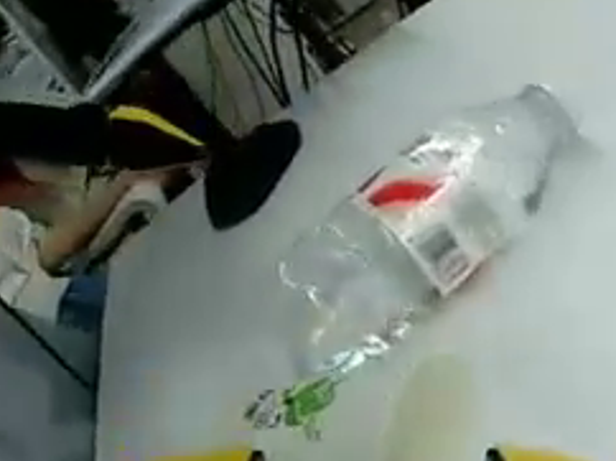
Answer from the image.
1. In top-left-origin pixel coordinates, is the y of the white paper cup minus the y of the bottle near (454, 199) positive or negative?
positive
2. If the gripper is at the image centre, which way, left or right, must it move in the image to reach the bottle near (454, 199)?
right
3. If pixel size alone were used to judge real size, would that method underestimate or overestimate the white paper cup relative to the bottle near (454, 199)?
overestimate
4. Suppose someone insists the bottle near (454, 199) is not closer to the camera than the white paper cup. Are they right or wrong?
right
